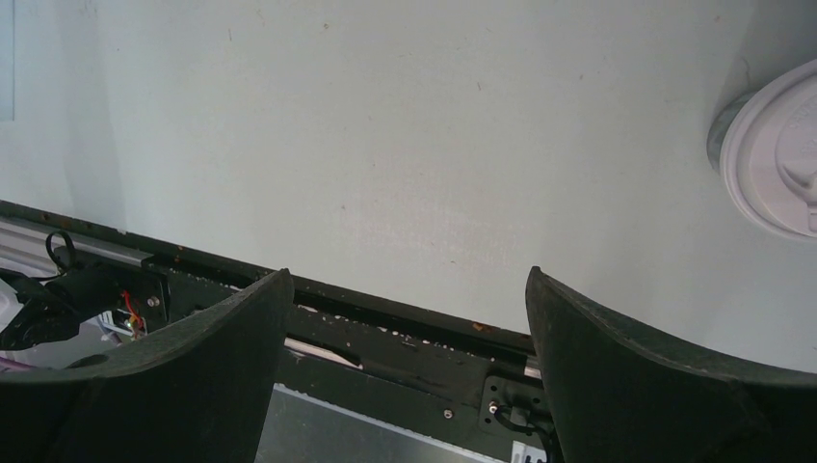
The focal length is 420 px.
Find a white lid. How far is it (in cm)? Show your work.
Position in the image: (770, 142)
Opposite edges: (768, 84), (768, 230)
Size in the image = 230 - 84 = 146 px
Actual size ≈ 7.1 cm
Depth = focal length · actual size / size in the image = 420 · 7.1 / 146 = 20.4 cm
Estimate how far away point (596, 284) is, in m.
0.35
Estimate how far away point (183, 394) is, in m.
0.08
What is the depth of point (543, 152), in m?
0.33
